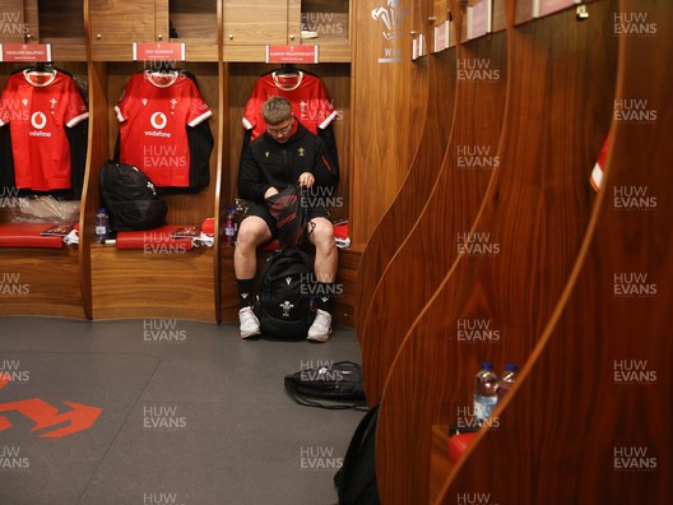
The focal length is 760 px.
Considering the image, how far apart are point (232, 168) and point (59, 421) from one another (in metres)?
2.31

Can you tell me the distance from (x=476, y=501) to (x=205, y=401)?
205 cm

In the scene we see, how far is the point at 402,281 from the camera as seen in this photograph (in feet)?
8.50

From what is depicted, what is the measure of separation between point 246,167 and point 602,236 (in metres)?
3.39

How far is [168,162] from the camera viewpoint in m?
4.83

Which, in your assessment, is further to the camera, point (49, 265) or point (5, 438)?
point (49, 265)

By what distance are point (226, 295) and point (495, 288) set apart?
2864mm

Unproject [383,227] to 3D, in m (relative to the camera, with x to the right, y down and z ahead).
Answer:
(0.19, -0.10, 3.10)

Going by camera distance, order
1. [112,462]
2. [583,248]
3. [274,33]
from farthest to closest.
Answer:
[274,33] > [112,462] > [583,248]

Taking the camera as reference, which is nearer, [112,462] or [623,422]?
[623,422]

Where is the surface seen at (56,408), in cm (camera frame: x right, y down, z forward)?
(-116, 64, 313)

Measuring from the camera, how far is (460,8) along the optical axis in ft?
7.67

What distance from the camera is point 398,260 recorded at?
2.56m

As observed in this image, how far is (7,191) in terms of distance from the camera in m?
4.85

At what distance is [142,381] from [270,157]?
1.58 meters

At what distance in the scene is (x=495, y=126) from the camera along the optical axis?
2208mm

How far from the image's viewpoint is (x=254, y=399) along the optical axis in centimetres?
325

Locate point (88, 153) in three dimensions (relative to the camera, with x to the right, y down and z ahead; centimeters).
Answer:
(-147, -58, 448)

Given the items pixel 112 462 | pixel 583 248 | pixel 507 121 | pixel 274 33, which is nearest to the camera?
pixel 583 248

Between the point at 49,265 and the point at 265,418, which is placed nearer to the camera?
the point at 265,418

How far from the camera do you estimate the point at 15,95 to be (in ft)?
15.6

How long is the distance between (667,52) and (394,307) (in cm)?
157

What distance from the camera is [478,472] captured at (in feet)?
4.39
